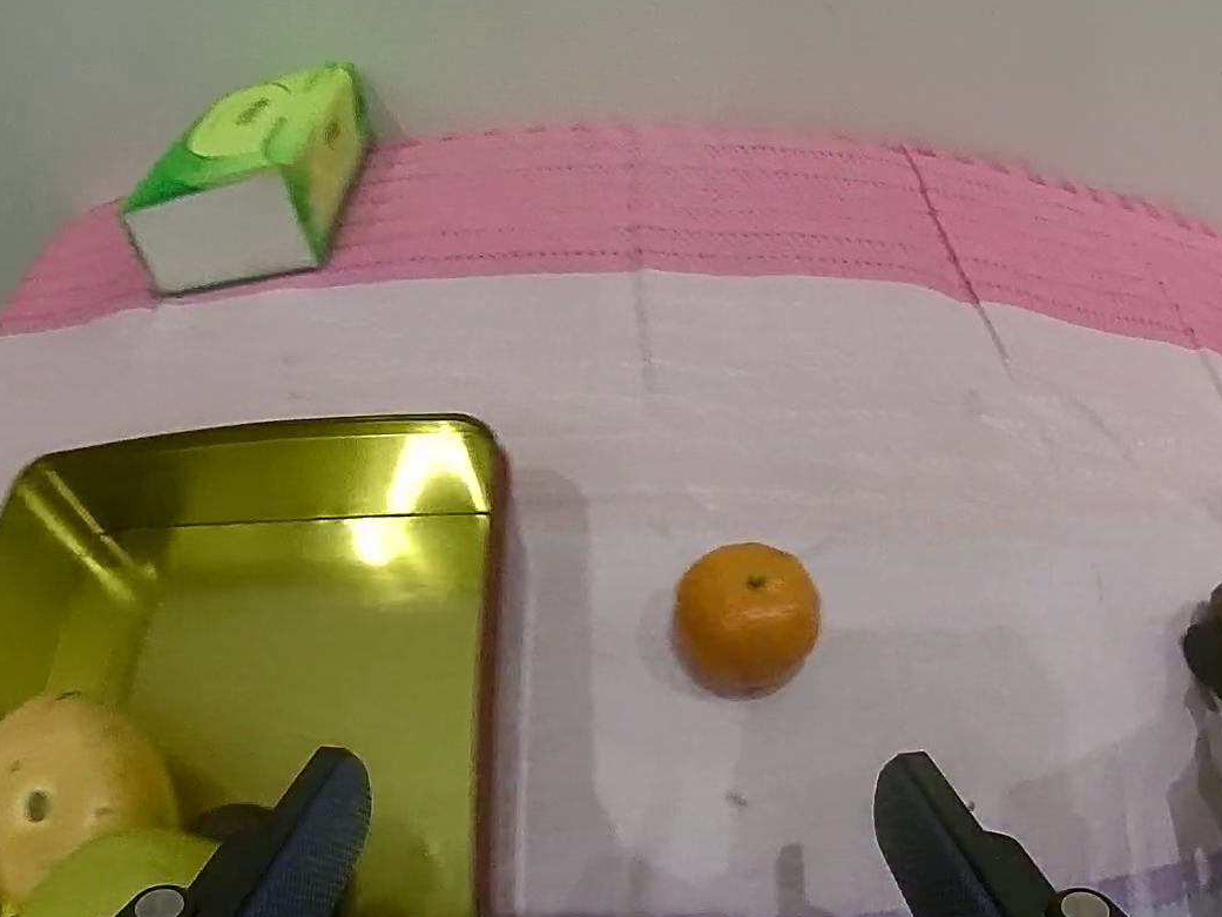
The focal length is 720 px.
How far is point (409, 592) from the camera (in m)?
0.210
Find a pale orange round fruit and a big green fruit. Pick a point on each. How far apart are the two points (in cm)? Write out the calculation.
Pale orange round fruit: at (743, 598), depth ≈ 17.9 cm
Big green fruit: at (103, 874), depth ≈ 9.8 cm
Gap across the image ≈ 13.4 cm
Depth gap = 17.9 - 9.8 = 8.1 cm
Distance = sqrt(gap across the image^2 + depth gap^2) = sqrt(13.4^2 + 8.1^2) = 15.7 cm
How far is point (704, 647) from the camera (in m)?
0.183
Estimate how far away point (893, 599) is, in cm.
20.8
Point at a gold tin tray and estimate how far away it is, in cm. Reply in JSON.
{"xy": [267, 593], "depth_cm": 21.0}
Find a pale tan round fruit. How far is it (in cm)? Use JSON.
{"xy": [65, 768], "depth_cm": 13.4}
